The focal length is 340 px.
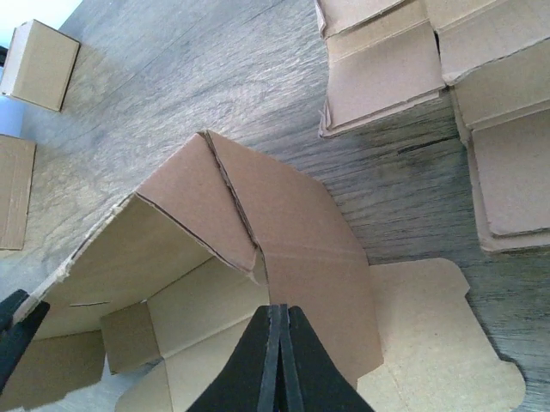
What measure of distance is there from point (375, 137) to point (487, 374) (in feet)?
0.39

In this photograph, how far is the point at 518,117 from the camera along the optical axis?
5.34 inches

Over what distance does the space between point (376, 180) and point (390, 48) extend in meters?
0.07

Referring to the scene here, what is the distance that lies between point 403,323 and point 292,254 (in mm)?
75

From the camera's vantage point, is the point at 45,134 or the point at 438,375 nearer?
the point at 438,375

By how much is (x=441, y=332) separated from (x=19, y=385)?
0.24 m

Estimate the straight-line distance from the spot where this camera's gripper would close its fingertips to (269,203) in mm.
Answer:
51

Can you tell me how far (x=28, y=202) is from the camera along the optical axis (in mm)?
529

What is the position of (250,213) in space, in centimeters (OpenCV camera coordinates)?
(-0.8, 0.3, 11.7)

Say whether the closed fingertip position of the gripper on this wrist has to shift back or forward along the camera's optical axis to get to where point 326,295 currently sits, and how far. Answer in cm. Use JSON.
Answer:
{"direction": "forward", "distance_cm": 3.4}

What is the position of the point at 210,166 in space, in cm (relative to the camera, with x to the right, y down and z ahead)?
(-2.3, -1.5, 12.2)

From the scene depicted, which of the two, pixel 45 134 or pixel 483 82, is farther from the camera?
pixel 45 134

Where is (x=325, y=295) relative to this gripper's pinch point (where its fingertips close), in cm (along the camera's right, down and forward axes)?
(1.8, 0.0, 3.4)

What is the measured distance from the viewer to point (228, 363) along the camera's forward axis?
0.207 ft

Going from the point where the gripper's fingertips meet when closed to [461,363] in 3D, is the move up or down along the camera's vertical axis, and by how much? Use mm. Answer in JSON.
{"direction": "down", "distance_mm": 32}

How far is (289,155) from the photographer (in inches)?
8.53

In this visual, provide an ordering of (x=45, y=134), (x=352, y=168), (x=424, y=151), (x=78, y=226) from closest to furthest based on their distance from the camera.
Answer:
1. (x=424, y=151)
2. (x=352, y=168)
3. (x=78, y=226)
4. (x=45, y=134)

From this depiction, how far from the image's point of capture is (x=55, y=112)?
20.72 inches

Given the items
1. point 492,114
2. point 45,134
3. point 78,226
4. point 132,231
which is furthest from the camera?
point 45,134

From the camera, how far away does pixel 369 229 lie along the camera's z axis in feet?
0.57

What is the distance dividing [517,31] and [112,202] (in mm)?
357

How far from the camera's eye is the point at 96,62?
455mm

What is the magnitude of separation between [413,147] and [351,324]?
92 millimetres

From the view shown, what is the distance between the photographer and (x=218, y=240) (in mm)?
105

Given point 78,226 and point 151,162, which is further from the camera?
point 78,226

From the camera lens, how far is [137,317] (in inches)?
10.05

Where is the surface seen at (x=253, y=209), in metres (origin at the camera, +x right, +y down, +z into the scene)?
(-0.007, 0.001, 0.120)
